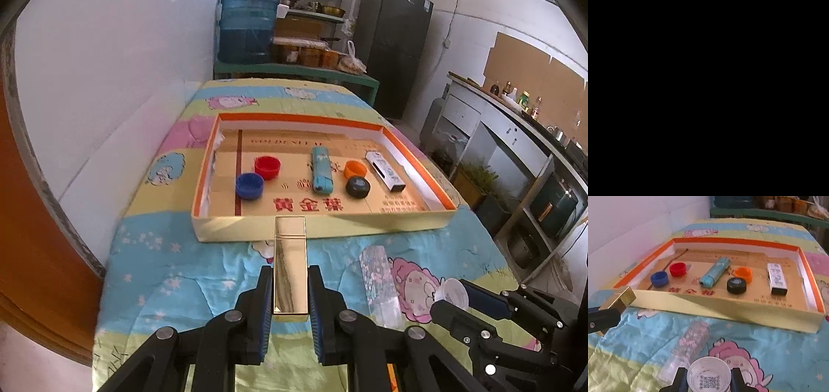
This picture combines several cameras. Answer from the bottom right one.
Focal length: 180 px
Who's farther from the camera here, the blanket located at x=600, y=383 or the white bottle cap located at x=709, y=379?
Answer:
the blanket
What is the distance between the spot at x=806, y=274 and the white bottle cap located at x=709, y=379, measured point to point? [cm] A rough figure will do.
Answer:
25 cm
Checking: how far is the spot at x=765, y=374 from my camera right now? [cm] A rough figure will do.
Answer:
15 cm
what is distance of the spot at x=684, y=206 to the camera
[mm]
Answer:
684 mm
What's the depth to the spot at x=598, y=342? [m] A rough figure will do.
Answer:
0.20 m
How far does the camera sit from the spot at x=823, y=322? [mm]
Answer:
201 mm
